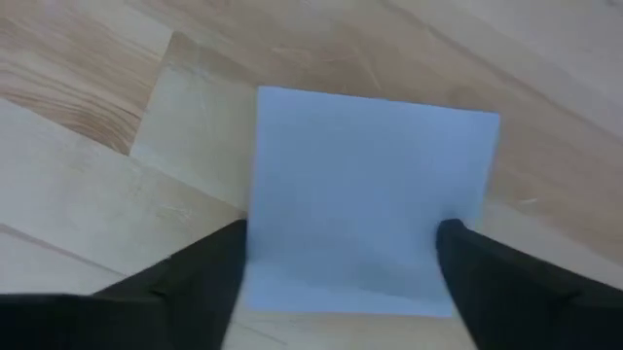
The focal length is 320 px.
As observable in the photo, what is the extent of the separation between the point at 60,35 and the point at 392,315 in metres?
0.14

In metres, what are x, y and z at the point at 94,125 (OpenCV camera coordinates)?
(-0.069, -0.016, 0.100)

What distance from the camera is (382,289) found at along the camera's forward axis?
11.3cm

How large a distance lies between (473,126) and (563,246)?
5.9cm

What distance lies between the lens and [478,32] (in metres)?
0.09

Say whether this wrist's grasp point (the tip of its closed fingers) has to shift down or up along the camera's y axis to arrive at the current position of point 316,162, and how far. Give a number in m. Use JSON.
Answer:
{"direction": "up", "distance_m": 0.023}

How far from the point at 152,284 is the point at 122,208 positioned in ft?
0.19

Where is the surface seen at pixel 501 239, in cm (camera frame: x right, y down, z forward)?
(6.8, 2.2, 11.2)

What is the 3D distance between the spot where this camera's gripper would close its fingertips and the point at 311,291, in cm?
2.5

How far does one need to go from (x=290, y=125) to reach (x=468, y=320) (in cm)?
7.7

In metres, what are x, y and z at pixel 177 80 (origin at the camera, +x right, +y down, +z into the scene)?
(-0.041, -0.030, 0.096)

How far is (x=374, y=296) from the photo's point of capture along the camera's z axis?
0.11m

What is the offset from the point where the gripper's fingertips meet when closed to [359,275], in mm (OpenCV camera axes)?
(6, 17, 3)

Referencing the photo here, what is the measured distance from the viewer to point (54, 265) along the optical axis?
4.49 inches

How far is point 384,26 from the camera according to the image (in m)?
0.09

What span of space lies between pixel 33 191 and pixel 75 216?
0.60 inches

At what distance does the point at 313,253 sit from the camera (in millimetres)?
109

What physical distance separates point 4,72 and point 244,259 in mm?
93

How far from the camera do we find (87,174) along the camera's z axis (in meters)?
0.10

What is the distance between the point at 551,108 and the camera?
0.10m

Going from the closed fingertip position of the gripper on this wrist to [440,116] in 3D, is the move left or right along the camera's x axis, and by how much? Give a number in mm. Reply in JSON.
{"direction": "right", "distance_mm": 29}

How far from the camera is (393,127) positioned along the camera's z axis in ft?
0.33
